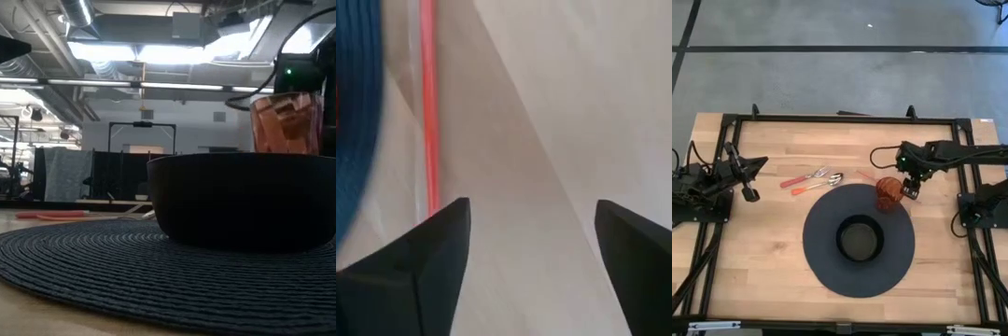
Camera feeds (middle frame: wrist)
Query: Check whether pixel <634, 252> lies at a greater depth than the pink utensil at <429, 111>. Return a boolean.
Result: False
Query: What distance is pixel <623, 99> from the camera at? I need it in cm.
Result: 14.3 centimetres
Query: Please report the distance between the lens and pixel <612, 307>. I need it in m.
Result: 0.150 metres
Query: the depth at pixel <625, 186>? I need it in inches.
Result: 5.7 inches
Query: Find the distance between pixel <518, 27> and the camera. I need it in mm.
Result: 142 millimetres
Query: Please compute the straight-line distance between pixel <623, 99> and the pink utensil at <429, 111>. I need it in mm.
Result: 92 millimetres
